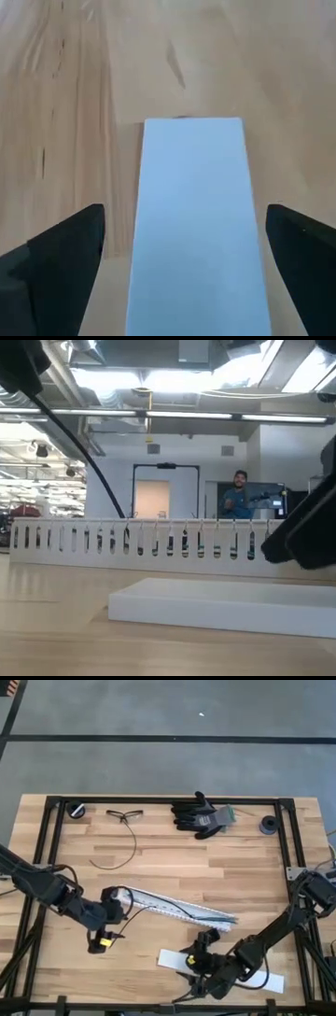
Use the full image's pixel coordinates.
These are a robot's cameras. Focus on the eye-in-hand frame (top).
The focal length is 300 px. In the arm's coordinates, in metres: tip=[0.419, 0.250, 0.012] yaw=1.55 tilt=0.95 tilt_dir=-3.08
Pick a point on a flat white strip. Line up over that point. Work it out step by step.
Flat white strip: pixel (191, 215)
Where the gripper would land: (192, 236)
Error right in the picture ≈ 0.001 m
Error up in the picture ≈ 0.010 m
Picture right, in the arm's axes = (cos(yaw), sin(yaw)) = (cos(1.55), sin(1.55)) = (0.021, 1.000)
Picture up, in the arm's axes = (-sin(yaw), cos(yaw)) = (-1.000, 0.021)
Move = error right · picture right + error up · picture up = 0.001 · (0.021, 1.000) + 0.010 · (-1.000, 0.021) = (-0.010, 0.001) m
Goal = tip + move = (0.419, 0.250) + (-0.010, 0.001) = (0.409, 0.251) m
Distance to move = √((-0.010)² + 0.001²) = 0.010 m
Lined up already (within 0.02 m)? 0.010 < 0.02, so yes
